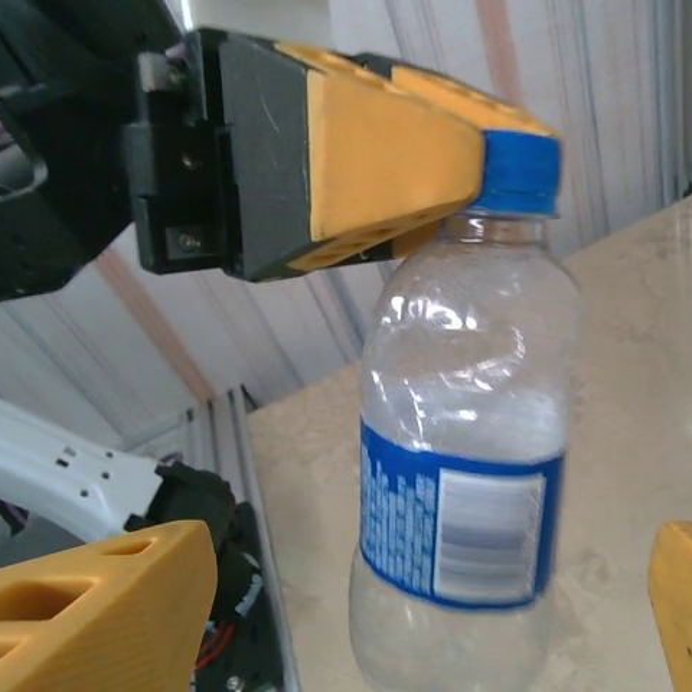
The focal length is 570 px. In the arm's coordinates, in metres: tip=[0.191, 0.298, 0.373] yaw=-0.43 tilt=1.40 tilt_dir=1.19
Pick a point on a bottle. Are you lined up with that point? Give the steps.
Bottle: pixel (460, 476)
Going straight down, the gripper lands: below the picture
Error right in the picture ~ 0.001 m
Error up in the picture ~ 0.028 m
Picture right, in the arm's axes = (cos(yaw), sin(yaw)) = (cos(-0.43), sin(-0.43)) = (0.909, -0.417)
Picture up, in the arm's axes = (-sin(yaw), cos(yaw)) = (0.417, 0.909)
Move = error right * picture right + error up * picture up = 0.001 * (0.909, -0.417) + 0.028 * (0.417, 0.909) = (0.013, 0.025) m
Goal = tip + move = (0.191, 0.298) + (0.013, 0.025) = (0.204, 0.323) m
Length of the move = sqrt(0.013**2 + 0.025**2) = 0.028 m
Lined up (within 0.02 m)? 0.028 >= 0.02, so no
